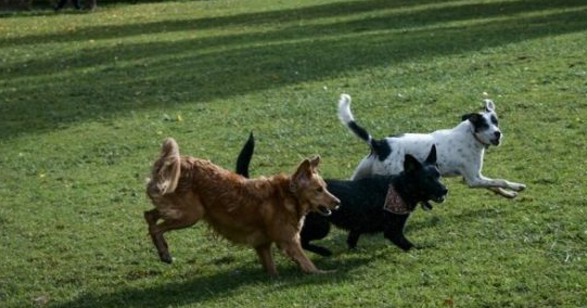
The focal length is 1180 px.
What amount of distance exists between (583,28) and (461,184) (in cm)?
1236

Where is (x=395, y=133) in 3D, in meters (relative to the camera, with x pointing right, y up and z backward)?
(1.31, 0.26, -15.11)

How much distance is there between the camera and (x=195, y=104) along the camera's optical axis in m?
18.8

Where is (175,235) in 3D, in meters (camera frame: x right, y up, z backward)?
(-1.10, -0.76, -11.00)

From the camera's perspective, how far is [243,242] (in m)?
9.42

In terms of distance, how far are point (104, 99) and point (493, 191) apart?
10094mm

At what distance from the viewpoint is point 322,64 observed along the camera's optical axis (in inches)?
866

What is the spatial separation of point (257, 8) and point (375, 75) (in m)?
18.2

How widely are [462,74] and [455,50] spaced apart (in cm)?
307

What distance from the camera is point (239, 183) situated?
369 inches

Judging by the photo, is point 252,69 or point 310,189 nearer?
point 310,189

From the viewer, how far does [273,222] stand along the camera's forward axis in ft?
30.5

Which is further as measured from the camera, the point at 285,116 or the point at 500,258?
the point at 285,116

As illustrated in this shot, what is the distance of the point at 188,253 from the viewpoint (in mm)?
10362

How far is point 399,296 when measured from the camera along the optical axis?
27.8 ft

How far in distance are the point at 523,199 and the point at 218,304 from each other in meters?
3.89

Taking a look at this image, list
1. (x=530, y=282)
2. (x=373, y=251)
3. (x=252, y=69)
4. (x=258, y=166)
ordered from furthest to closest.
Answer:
(x=252, y=69), (x=258, y=166), (x=373, y=251), (x=530, y=282)

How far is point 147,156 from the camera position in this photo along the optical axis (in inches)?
602

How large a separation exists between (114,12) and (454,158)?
30.3m

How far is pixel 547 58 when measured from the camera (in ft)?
65.4

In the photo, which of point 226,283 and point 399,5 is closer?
point 226,283

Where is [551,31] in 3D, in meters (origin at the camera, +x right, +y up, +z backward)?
(5.20, 2.46, -23.62)

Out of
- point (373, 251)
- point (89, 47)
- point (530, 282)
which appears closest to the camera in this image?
point (530, 282)
